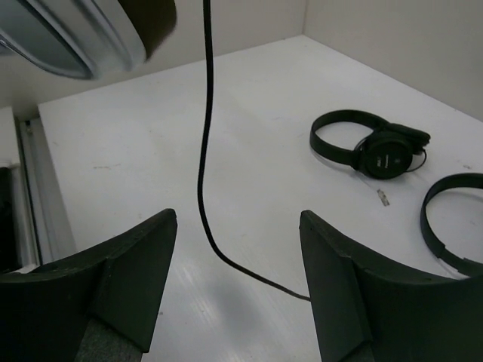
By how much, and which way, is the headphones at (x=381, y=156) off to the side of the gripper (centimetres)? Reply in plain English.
Seen from the wrist camera, the headphones at (x=381, y=156) is offset from the fingertips by 19.2 cm right.
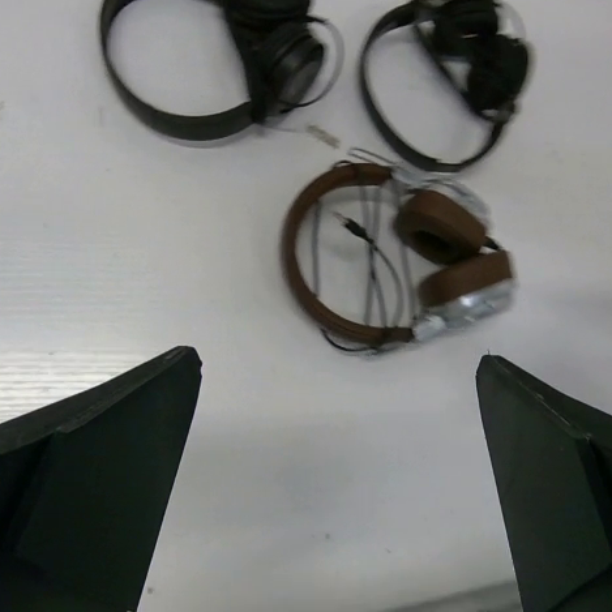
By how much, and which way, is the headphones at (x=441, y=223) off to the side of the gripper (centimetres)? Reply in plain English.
Seen from the wrist camera, the headphones at (x=441, y=223) is offset from the fingertips by 7.0 cm right.
